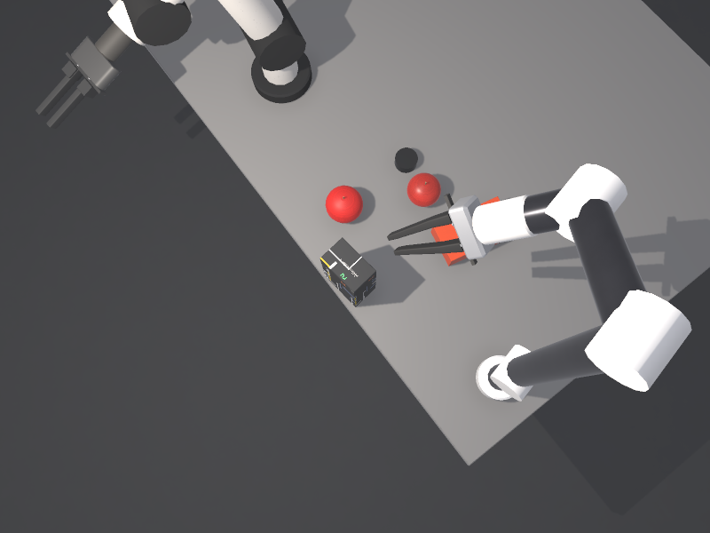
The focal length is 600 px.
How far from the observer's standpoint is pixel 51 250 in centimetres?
219.4

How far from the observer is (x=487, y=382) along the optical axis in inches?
47.39

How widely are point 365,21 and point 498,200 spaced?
553 mm

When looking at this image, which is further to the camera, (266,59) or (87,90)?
(266,59)

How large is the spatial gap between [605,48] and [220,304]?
1.44m

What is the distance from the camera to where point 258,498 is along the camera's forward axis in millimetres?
1976

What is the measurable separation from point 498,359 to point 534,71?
68.4 cm

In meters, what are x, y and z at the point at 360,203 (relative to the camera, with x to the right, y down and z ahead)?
(0.012, -0.133, 1.277)

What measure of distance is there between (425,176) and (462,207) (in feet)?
1.54

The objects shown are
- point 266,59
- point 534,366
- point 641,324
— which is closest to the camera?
point 641,324

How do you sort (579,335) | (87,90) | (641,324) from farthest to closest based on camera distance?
1. (87,90)
2. (579,335)
3. (641,324)

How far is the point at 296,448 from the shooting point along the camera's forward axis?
6.599 ft

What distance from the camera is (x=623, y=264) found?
24.96 inches

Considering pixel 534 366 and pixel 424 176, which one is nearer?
pixel 534 366

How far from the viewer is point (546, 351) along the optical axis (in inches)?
32.32

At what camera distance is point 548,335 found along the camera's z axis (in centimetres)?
125.8

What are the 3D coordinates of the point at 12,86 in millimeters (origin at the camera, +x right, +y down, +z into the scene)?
(-1344, -706, 2357)

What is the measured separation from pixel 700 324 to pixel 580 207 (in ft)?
5.50

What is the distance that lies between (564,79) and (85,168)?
1.74 meters

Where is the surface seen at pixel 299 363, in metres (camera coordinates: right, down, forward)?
(-0.192, 0.337, 2.078)

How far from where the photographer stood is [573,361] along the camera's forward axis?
0.71m

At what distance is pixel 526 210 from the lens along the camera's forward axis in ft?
2.54

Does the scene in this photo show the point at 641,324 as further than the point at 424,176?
No
